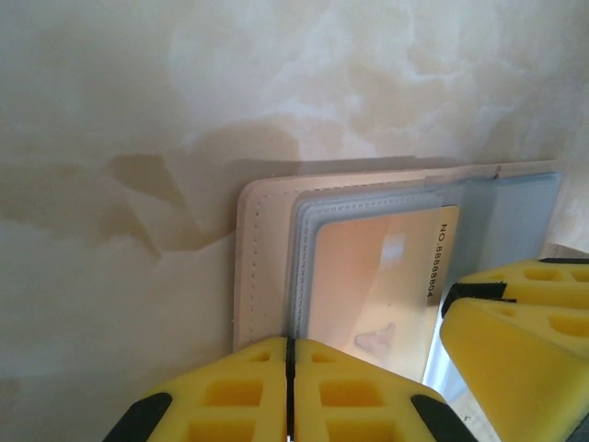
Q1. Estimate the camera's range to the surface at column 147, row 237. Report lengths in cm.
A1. 7.0 centimetres

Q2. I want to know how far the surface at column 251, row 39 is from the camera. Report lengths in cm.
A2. 6.9 centimetres

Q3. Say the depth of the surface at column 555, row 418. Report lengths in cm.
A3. 7.9 centimetres

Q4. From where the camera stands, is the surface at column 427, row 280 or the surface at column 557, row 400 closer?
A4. the surface at column 557, row 400

